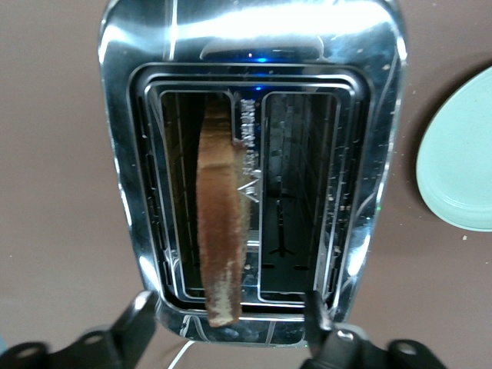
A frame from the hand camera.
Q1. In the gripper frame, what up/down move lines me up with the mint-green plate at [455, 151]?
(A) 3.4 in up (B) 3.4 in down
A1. A

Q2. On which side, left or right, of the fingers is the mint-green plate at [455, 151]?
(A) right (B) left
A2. A

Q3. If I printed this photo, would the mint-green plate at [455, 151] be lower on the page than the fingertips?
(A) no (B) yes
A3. A

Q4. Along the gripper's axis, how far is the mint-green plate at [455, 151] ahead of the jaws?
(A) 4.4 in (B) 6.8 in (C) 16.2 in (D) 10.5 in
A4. B

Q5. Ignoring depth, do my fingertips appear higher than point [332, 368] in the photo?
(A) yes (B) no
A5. A

